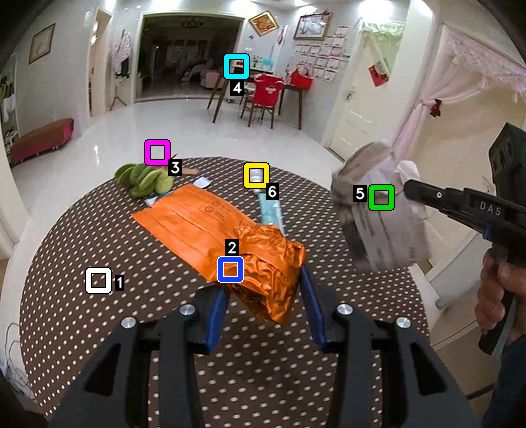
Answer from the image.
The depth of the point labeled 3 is 176.9cm.
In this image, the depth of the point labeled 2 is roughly 9.3cm.
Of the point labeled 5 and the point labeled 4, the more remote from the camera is the point labeled 4.
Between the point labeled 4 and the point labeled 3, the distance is 304.3cm.
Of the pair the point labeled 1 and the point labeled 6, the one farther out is the point labeled 6.
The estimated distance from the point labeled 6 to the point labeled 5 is 21.6cm.
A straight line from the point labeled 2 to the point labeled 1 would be 18.2cm long.
